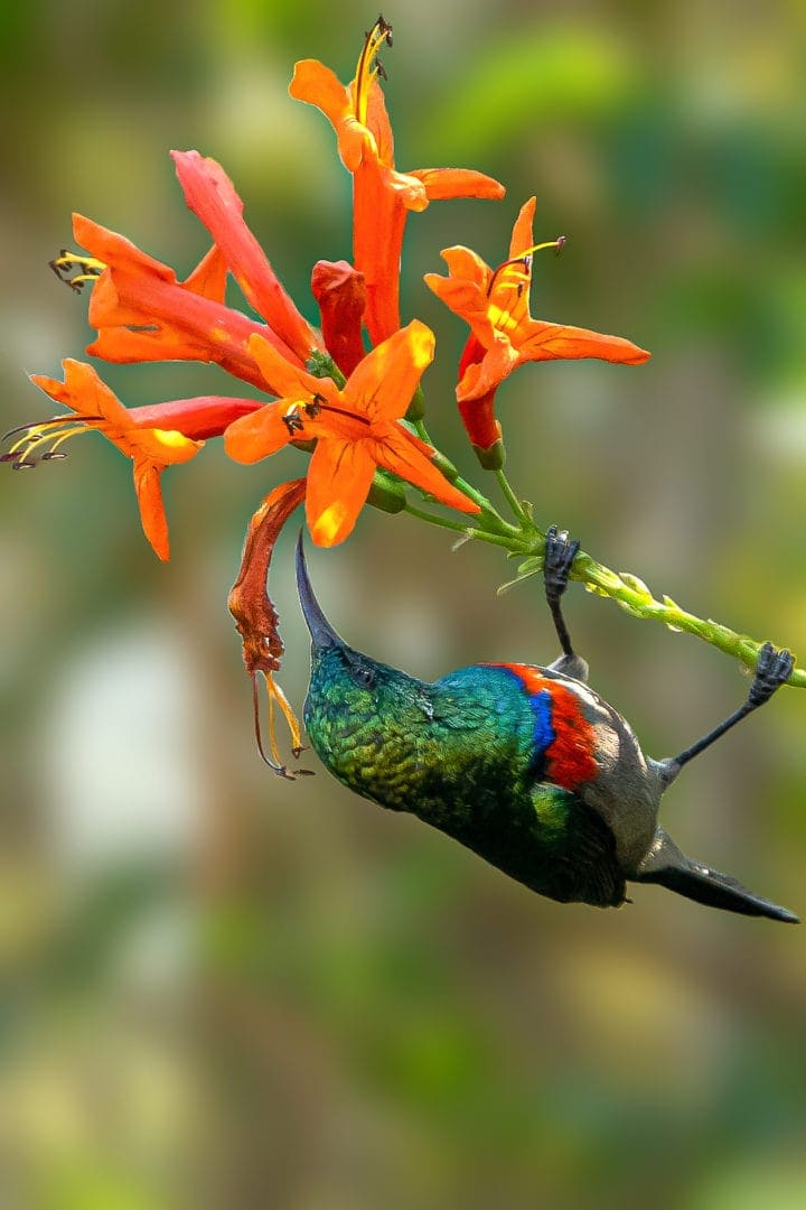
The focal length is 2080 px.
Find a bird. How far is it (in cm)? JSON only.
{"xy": [517, 761], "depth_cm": 37.5}
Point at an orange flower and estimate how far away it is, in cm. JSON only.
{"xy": [378, 175], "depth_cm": 33.6}
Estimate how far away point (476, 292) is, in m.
0.328
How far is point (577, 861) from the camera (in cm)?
38.0
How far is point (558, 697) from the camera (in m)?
0.378
